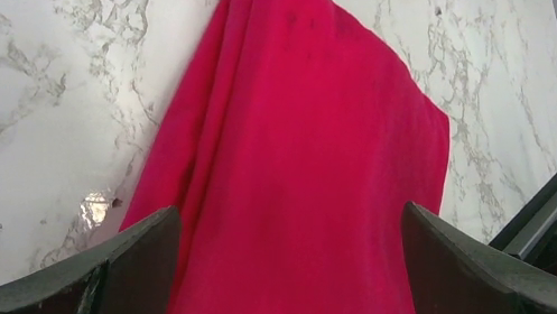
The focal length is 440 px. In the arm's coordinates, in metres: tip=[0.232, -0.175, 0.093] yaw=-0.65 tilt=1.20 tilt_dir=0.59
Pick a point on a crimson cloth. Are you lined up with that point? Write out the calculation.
Crimson cloth: pixel (298, 140)
Going straight down, the gripper lands at: (208, 224)
Error right in the image ≈ 0.057 m
Error up in the image ≈ 0.049 m
Image right, in the arm's axes = (cos(yaw), sin(yaw)) = (cos(-0.65), sin(-0.65)) = (0.796, -0.605)
Image up, in the arm's axes = (-sin(yaw), cos(yaw)) = (0.605, 0.796)
Move = error right * image right + error up * image up = 0.057 * (0.796, -0.605) + 0.049 * (0.605, 0.796) = (0.075, 0.005) m
New position = tip + move = (0.232, -0.175) + (0.075, 0.005) = (0.307, -0.170) m
Distance to move = sqrt(0.075^2 + 0.005^2) = 0.075 m
Lined up (within 0.02 m)? 0.075 >= 0.02, so no
